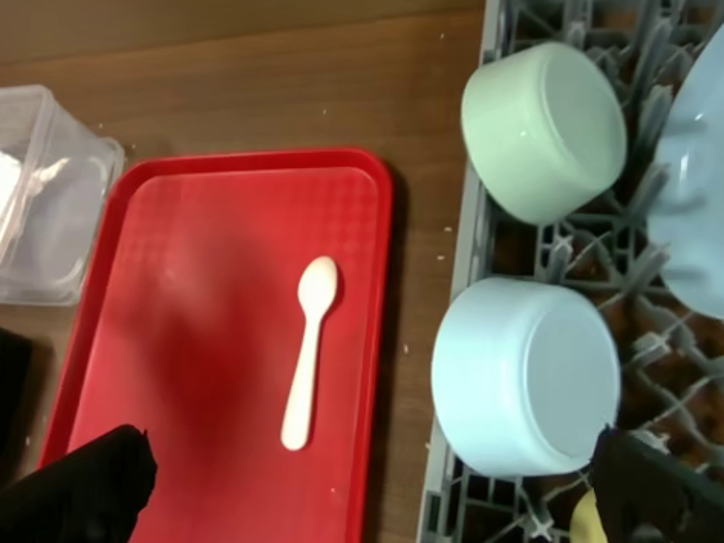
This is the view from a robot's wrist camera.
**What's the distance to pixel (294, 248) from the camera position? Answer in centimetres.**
44.3 cm

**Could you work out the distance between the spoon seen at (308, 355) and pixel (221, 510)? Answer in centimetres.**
13.9 cm

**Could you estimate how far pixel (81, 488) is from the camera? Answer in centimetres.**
7.4 cm

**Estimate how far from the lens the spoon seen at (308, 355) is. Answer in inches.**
15.9 in

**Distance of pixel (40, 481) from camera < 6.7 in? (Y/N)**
Y

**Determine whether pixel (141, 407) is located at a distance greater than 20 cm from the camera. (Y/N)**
Y

